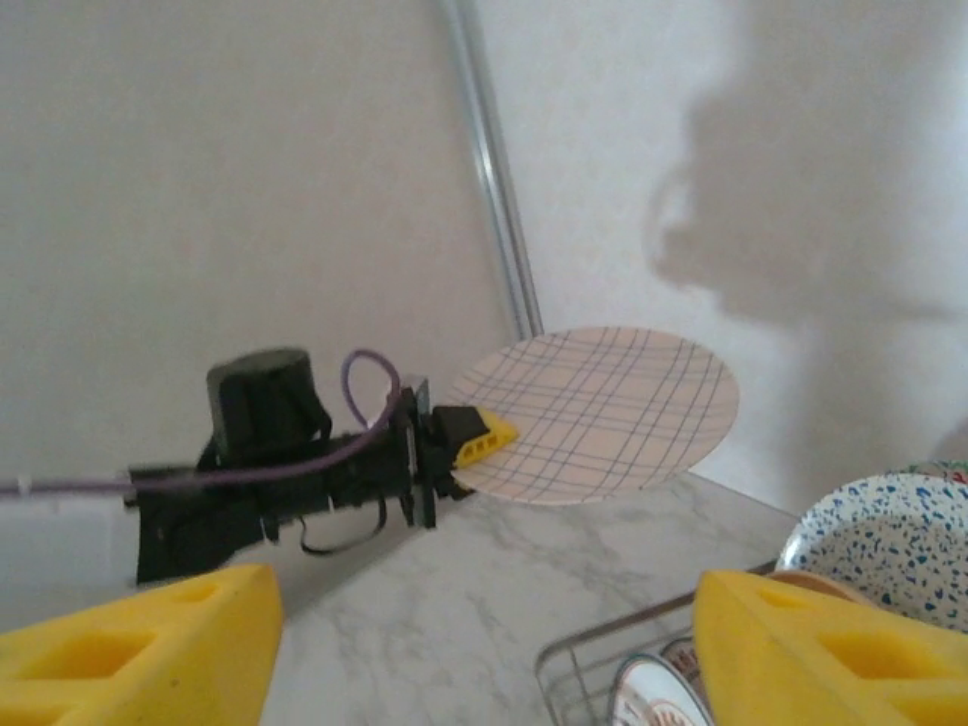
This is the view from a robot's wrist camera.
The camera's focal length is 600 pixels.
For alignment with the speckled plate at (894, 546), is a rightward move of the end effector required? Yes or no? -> Yes.
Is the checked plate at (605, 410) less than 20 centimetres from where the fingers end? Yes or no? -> No.
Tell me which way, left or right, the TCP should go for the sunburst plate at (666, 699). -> Right.
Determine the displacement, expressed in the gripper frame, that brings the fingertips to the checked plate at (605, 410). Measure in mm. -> Right: 95 millimetres, down: 162 millimetres, forward: 359 millimetres.
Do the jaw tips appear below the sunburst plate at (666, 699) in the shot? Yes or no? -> No.
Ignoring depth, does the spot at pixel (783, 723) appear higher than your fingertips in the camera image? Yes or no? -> No.
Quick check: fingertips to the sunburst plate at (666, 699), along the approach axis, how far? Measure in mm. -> ~200 millimetres.
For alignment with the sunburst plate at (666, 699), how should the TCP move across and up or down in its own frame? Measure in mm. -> Right: 120 millimetres, down: 297 millimetres.
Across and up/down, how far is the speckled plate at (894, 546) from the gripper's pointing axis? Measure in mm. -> Right: 281 millimetres, down: 211 millimetres.
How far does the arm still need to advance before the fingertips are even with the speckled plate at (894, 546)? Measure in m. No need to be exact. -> ~0.25 metres.
